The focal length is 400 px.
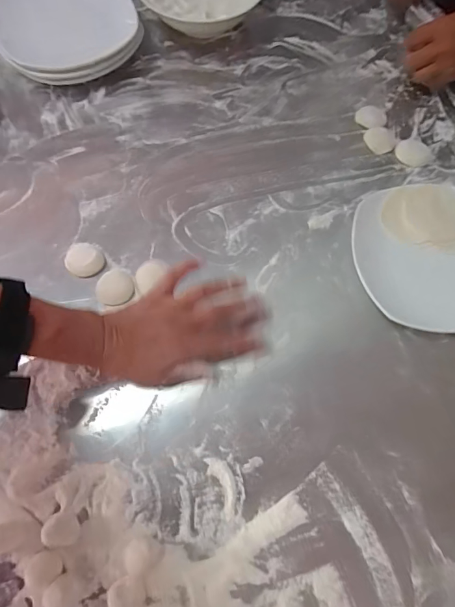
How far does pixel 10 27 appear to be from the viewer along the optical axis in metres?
0.634

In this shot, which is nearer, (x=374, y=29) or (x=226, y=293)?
(x=226, y=293)

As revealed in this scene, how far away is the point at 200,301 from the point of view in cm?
39.3

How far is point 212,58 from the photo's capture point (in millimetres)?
581

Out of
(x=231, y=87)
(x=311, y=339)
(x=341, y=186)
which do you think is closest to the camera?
(x=311, y=339)

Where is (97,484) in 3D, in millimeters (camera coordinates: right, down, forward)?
(-120, 167, 370)

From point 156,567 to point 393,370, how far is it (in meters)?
0.294

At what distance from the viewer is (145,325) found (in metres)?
0.378

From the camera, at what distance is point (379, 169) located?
51.0cm

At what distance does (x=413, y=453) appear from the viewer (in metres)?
0.381

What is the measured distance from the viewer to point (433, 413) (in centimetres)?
39.6

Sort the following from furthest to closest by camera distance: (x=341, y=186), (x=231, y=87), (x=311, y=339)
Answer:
(x=231, y=87), (x=341, y=186), (x=311, y=339)

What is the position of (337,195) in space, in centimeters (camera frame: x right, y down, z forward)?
(13.8, -13.5, 49.6)

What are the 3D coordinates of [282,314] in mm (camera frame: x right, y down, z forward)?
(61, 13, 438)

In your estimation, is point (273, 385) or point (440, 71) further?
point (440, 71)

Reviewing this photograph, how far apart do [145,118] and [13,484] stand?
0.455 meters

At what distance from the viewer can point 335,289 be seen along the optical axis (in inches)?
17.58

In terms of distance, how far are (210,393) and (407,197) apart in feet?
1.063

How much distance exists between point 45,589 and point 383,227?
0.483 metres

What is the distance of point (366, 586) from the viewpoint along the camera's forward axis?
338 mm

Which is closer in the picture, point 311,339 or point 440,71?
point 311,339

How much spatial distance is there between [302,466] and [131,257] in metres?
0.290

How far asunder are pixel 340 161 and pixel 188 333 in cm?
31.1
